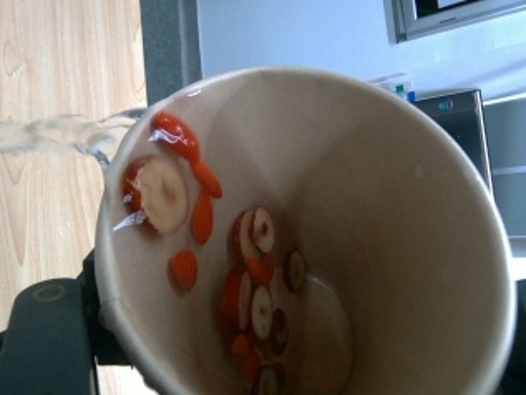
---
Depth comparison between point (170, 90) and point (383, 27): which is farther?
Point (170, 90)

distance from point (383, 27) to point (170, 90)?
0.87m

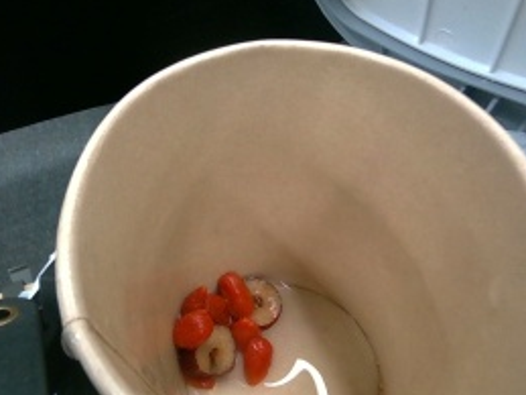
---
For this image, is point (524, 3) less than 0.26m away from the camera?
Yes

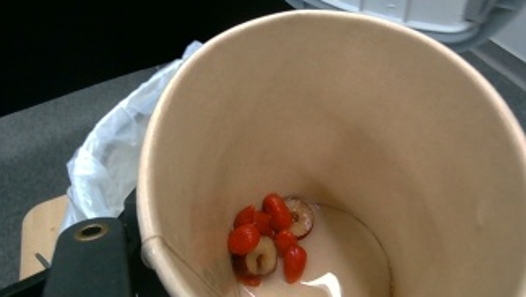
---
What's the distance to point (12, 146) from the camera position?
1.38m

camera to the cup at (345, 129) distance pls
0.14m

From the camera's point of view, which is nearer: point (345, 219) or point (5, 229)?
Point (345, 219)

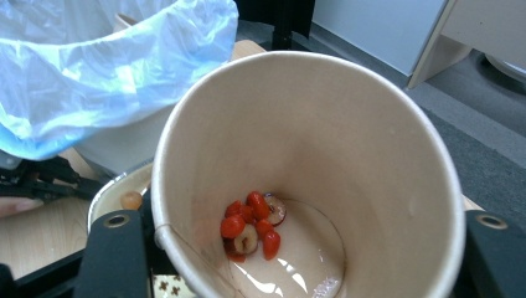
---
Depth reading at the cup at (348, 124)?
0.11m

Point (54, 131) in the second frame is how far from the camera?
1.46m

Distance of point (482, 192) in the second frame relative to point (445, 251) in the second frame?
0.02m

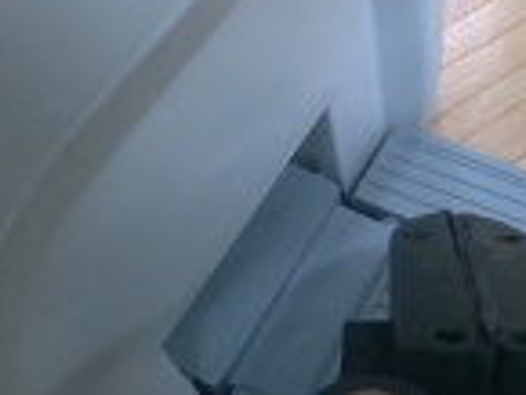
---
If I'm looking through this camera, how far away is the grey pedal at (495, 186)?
0.11m

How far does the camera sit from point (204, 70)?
0.08m

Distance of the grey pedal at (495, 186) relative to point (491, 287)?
0.04m

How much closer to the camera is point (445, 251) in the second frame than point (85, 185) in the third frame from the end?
0.10m

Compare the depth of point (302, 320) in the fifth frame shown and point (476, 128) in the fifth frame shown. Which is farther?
Point (476, 128) in the fifth frame shown

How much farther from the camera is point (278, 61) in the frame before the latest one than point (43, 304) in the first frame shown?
0.03m

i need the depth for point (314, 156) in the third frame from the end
0.16m

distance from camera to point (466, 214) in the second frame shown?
0.09m

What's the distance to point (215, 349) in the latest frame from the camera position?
0.10m

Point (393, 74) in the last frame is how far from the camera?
0.12m

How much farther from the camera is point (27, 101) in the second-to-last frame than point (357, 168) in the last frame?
0.09m

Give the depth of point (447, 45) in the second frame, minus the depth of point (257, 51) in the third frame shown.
0.10m

